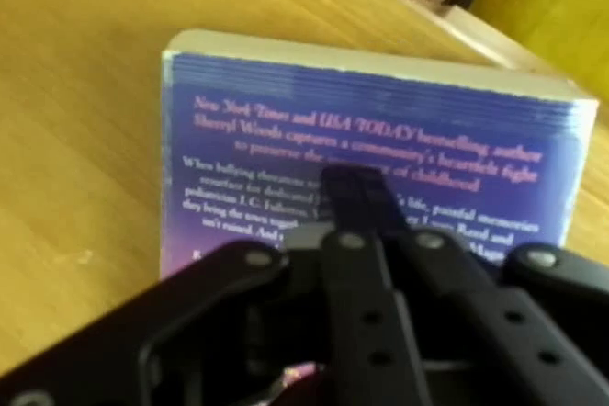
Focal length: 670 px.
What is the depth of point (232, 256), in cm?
11.9
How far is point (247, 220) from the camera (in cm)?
18.5
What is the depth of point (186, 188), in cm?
18.8
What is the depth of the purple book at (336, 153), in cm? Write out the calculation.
Actual size ≈ 10.5 cm
Edge pixels: (163, 152), (585, 155)
Size in pixels = sqrt((585 - 163)^2 + (155 - 152)^2) = 422 px
Depth = focal length * actual size / size in pixels = 670 * 10.5 / 422 = 16.7 cm
